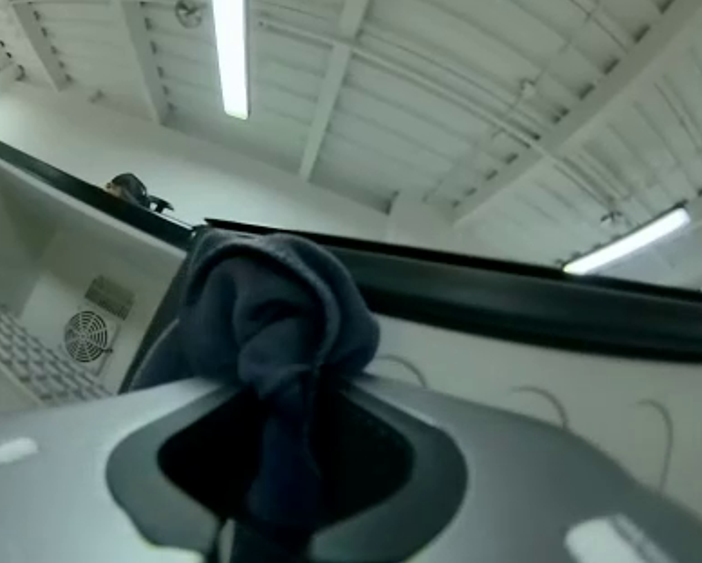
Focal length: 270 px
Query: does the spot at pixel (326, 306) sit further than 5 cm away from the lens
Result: yes
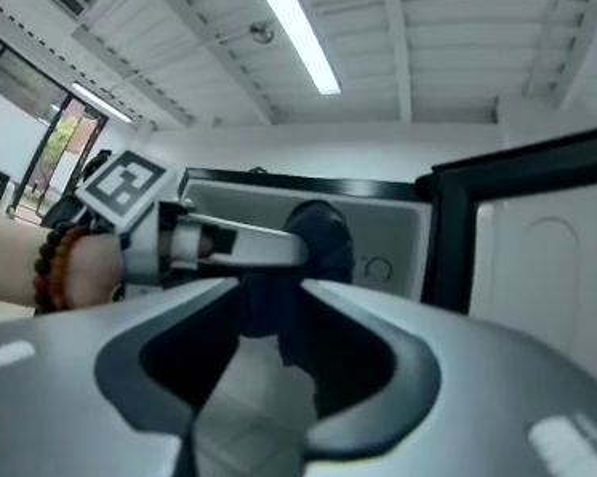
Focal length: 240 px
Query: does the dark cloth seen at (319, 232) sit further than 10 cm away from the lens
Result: yes
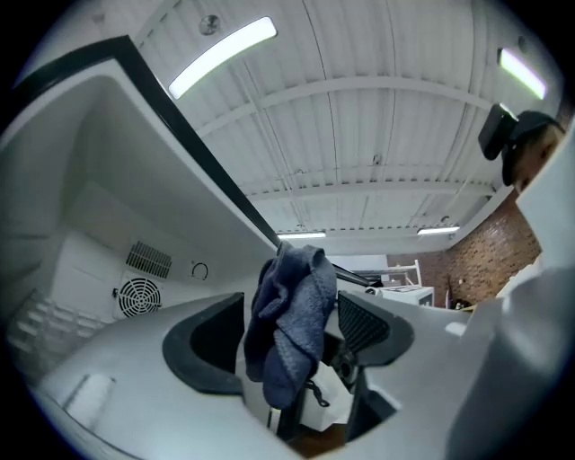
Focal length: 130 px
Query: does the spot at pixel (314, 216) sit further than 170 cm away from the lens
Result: yes
